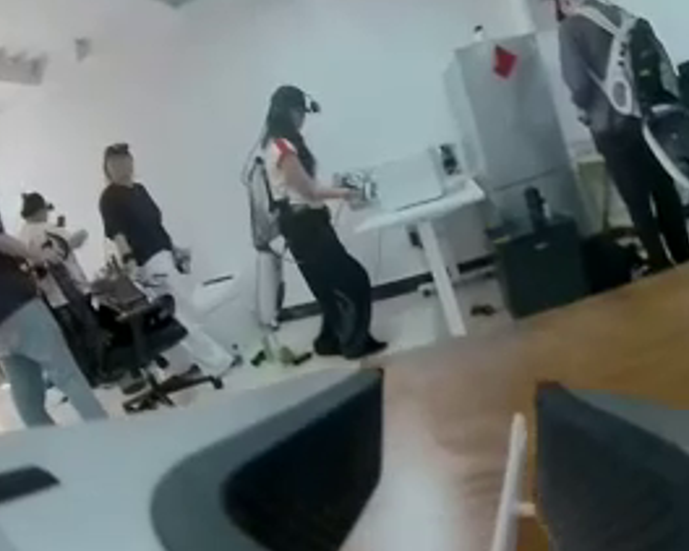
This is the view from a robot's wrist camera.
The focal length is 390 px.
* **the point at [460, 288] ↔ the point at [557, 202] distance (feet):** 3.0
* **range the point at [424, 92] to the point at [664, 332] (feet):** 8.1
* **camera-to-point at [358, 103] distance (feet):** 8.6
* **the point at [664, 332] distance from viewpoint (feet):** 1.2
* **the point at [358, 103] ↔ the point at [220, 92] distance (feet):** 3.7
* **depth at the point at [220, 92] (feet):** 9.5
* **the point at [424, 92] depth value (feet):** 8.1
